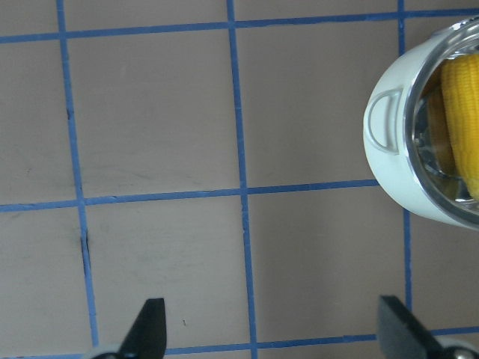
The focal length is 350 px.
- How far sideways must you move the gripper to be aligned with the corn at (459, 74)?
- Right 9.8 inches
- up or down in the picture so the gripper points at the corn at (459, 74)
- Up
- how far ahead along the gripper direction is the corn at (459, 74)
- 10.7 inches
